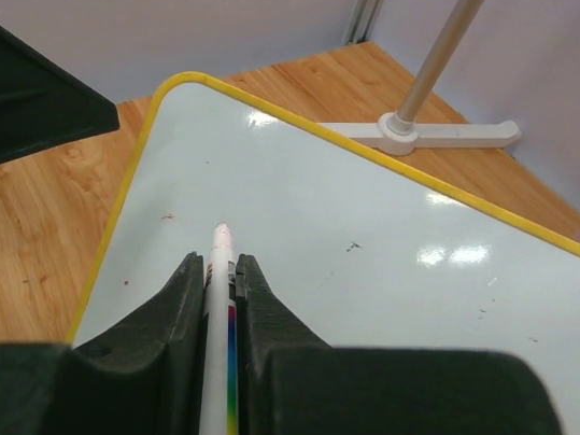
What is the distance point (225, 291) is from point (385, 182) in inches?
5.47

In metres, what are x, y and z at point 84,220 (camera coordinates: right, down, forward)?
(-0.216, 0.003, 0.466)

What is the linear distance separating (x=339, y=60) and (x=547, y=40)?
0.28m

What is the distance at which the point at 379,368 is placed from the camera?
0.04 m

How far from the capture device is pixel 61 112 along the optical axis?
0.19 meters

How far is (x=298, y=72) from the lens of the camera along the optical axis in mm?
710

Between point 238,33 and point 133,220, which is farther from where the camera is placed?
point 238,33

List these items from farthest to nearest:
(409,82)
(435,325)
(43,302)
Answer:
(409,82) → (43,302) → (435,325)

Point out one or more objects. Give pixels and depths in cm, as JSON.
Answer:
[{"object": "white marker", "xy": [220, 306], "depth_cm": 12.0}]

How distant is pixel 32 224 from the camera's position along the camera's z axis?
45.0cm

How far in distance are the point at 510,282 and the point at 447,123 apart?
51.6 cm

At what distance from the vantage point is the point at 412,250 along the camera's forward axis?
24.5 cm

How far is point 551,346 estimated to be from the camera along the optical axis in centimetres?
23.9

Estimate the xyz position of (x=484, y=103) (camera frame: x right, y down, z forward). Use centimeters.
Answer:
(28.8, -17.0, 71.7)

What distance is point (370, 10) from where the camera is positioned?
2.635 feet

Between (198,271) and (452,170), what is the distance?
573 millimetres

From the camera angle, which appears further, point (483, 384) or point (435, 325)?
point (435, 325)

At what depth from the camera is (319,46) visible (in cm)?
82.0
